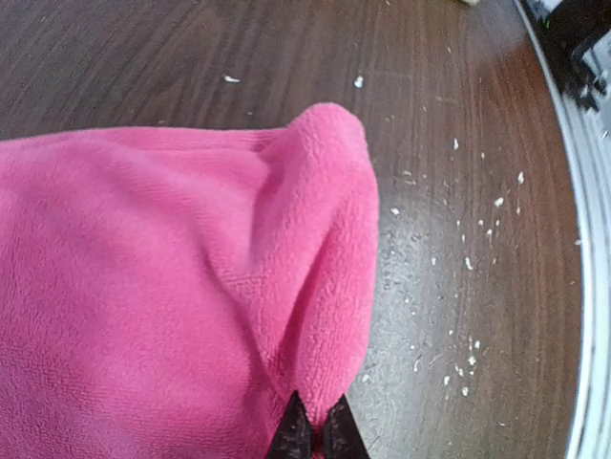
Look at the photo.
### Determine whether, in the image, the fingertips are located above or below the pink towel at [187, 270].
Below

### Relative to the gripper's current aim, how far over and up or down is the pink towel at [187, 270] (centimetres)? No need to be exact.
Left 5 cm; up 3 cm

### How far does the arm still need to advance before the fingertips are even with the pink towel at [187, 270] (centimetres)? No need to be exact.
3 cm

